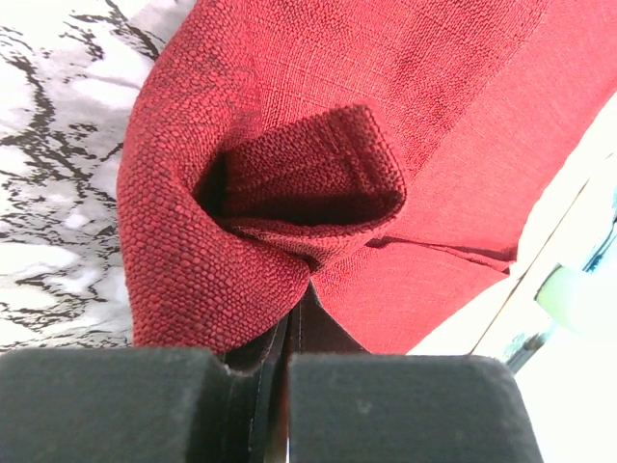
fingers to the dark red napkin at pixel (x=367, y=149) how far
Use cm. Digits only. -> 8.0
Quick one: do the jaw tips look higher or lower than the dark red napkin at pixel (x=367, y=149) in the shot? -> lower
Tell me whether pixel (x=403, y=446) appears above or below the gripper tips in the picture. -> below
